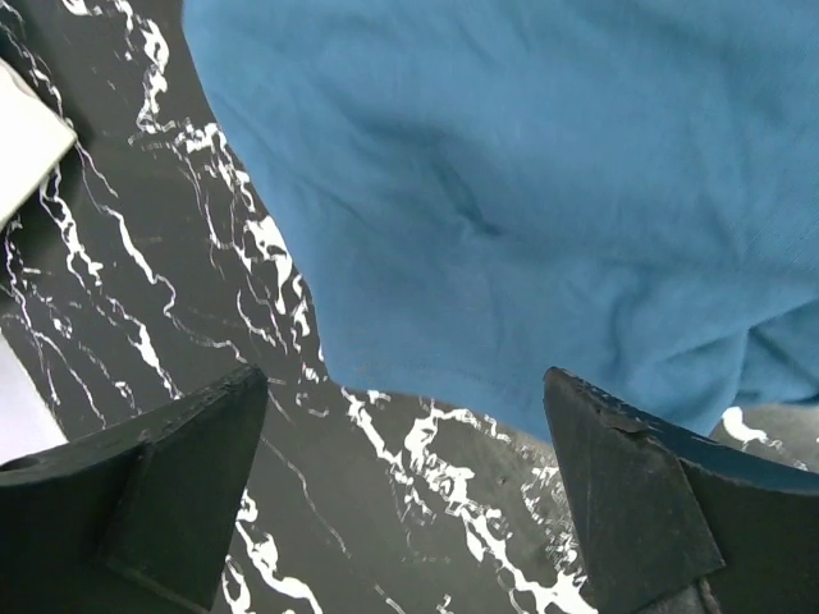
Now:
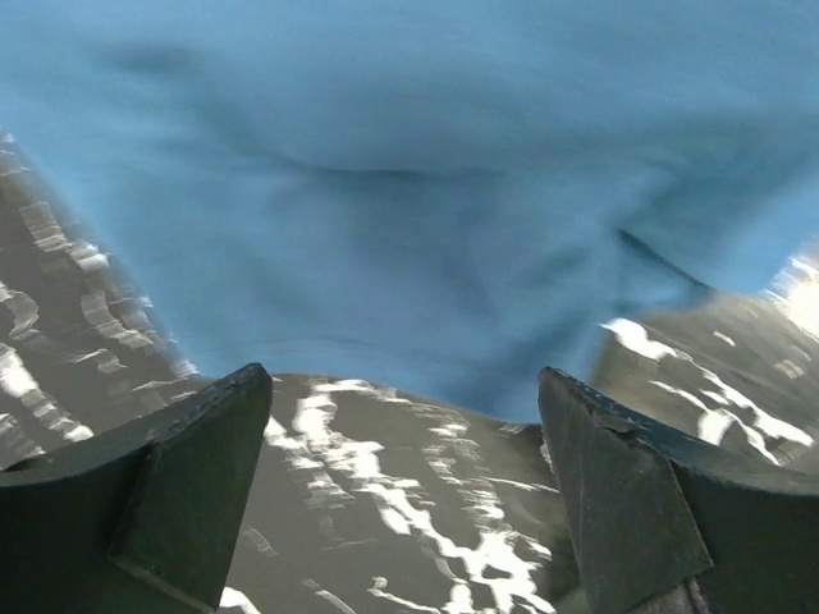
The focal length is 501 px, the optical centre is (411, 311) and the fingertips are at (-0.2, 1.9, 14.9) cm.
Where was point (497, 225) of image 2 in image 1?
[655, 311]
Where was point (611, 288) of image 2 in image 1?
[741, 377]
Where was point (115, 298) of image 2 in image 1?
[276, 299]
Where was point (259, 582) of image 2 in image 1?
[330, 580]
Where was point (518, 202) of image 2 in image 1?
[675, 296]
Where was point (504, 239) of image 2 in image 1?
[658, 323]
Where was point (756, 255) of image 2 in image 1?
out of view
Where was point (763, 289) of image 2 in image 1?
out of view
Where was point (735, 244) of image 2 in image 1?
out of view
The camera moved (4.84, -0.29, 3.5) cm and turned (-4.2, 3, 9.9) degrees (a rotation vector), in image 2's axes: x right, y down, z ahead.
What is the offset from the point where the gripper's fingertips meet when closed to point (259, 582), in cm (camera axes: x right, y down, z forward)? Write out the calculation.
In image 1: (330, 580)
Lens distortion: small
Corrected for the turn = (330, 580) rotated by (4.2, -3, -9.9) degrees = (350, 548)
Disparity in x = 350 - 259 = 91 px
Pixels from centre = 350 - 411 = -61 px
Depth = (focal length × move right - pixels from centre × move ahead) / disparity = (501 × 4.84 - (-61) × 3.5) / 91 = (2424.84 - (-213.5)) / 91 = 2638.34 / 91 = 29.0 cm
Right of the camera ≈ -8.9 cm
Down from the camera ≈ 15.9 cm
From the fingertips = (right, down, depth) - fingertips = (-8.9, 15.9, 29.0) - (-0.2, 1.9, 14.9) = (-8.7, 14.0, 14.1) cm
If I closed now, would that point be between the fingertips? no
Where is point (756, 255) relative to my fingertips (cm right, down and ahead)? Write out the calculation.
In image 1: out of view, so can't triangulate
Depth ≈ 14.2 cm
Right of the camera = (x - centre x) × depth / focal length = (756 - 411) × 14.2 / 501 = 9.8 cm
Down from the camera = (y - centre y) × depth / focal length = (255 - 311) × 14.2 / 501 = -1.6 cm
From the fingertips = (right, down, depth) - fingertips = (9.8, -1.6, 14.2) - (-0.2, 1.9, 14.9) = (10.0, -3.5, -0.7) cm
If I closed now, would that point be between the fingertips? no
